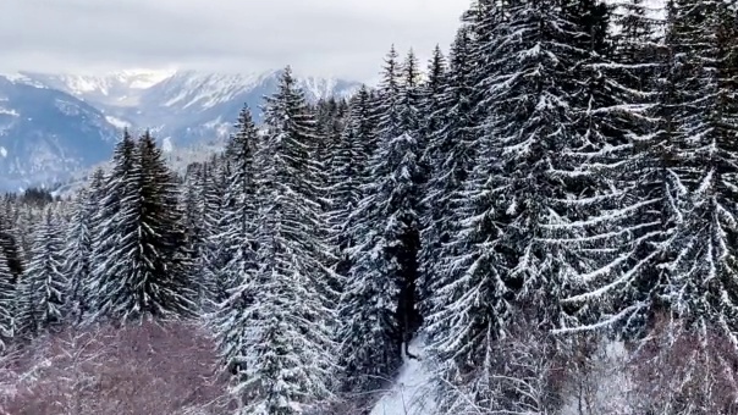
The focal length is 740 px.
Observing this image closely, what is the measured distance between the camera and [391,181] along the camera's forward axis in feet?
137

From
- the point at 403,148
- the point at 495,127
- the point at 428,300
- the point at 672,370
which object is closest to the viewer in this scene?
the point at 672,370

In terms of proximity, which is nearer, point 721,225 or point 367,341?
point 721,225

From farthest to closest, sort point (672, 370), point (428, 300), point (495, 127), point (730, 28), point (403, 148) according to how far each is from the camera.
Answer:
point (403, 148) > point (428, 300) > point (495, 127) > point (730, 28) > point (672, 370)

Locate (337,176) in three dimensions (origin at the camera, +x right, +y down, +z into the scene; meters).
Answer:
(-1.80, -2.18, 50.61)

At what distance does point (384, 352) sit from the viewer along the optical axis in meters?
44.5

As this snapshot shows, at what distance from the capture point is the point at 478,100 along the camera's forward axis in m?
33.4

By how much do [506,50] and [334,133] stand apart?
38509 millimetres

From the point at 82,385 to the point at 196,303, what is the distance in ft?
53.7

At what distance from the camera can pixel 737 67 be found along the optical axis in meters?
22.0

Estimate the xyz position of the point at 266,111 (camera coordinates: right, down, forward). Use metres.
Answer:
(-4.58, -4.62, 36.25)

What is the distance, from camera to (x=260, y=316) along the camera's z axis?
35.2 meters

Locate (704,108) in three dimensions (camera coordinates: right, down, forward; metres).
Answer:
(10.29, -2.99, 21.05)

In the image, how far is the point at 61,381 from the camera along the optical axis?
37034 mm

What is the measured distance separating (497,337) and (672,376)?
947cm

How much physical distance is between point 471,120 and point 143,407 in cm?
1867

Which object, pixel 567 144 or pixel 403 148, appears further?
pixel 403 148

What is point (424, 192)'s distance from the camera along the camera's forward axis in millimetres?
41162

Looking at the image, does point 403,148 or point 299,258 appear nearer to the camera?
point 299,258

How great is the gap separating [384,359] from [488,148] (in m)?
20.5

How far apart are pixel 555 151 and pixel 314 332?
54.5 ft

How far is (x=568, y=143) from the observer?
2515cm

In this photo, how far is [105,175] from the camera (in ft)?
225
